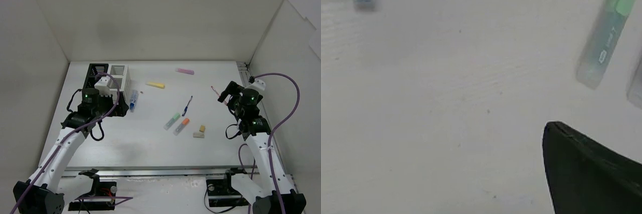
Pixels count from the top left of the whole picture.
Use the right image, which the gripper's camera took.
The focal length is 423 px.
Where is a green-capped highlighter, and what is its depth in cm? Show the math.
Location: (607, 29)
Edge pixels: (595, 24), (619, 35)
Size in pixels = sqrt((619 - 595)^2 + (35 - 24)^2) = 26 px
Real size ≈ 2.6 cm
Distance from the camera = focal length * real size / size in pixels = 423 * 2.6 / 26 = 42.3 cm
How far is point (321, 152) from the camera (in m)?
0.333
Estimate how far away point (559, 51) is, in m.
0.391
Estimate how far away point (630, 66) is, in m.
0.408
